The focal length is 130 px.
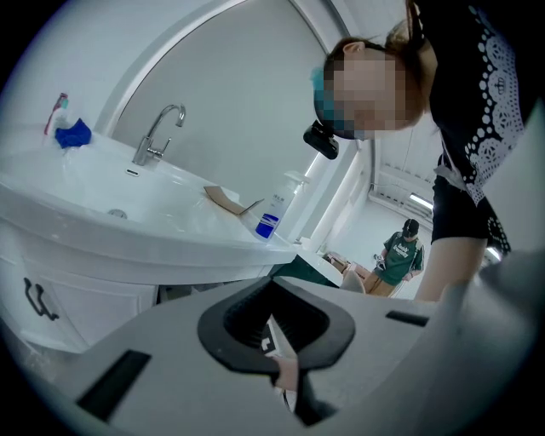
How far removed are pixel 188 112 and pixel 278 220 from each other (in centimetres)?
76.0

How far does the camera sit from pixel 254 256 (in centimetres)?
28.6

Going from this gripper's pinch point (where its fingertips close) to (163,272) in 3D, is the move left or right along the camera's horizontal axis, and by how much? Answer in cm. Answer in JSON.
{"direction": "left", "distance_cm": 21.3}

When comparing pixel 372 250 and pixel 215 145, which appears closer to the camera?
pixel 215 145

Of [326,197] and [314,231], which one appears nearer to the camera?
[326,197]

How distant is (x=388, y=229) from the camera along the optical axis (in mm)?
3096

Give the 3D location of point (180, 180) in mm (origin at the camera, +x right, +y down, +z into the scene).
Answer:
(-395, -151, 479)

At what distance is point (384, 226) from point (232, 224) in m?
4.532

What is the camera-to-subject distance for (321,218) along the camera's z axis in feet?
7.657

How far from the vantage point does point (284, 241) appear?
0.465 m

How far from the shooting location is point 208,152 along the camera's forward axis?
707mm

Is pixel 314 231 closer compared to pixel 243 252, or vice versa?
pixel 243 252

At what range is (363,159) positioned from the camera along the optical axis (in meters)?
2.179

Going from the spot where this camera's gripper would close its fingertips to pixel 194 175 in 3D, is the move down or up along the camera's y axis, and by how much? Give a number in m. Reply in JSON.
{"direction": "up", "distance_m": 0.242}

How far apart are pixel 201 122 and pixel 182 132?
4.82 inches

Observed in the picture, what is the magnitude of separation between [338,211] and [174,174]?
251.8 centimetres

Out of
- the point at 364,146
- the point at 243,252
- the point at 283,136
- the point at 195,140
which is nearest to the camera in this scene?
the point at 243,252

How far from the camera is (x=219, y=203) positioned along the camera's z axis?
530 millimetres

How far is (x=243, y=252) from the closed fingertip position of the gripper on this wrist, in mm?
163

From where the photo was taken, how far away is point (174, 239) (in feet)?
0.508

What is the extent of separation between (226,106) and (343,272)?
3220mm

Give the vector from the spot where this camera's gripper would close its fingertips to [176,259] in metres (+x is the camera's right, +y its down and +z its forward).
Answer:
(-0.153, 0.015, 0.055)

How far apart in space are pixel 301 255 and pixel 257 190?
654mm

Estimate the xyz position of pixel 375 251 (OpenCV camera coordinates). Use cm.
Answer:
(310.8, 110.4, 317.4)

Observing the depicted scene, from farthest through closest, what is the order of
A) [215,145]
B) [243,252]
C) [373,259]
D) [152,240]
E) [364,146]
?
1. [373,259]
2. [364,146]
3. [215,145]
4. [243,252]
5. [152,240]

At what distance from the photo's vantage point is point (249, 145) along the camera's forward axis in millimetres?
858

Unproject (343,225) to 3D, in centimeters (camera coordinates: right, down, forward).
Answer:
(174.5, 24.9, 287.2)
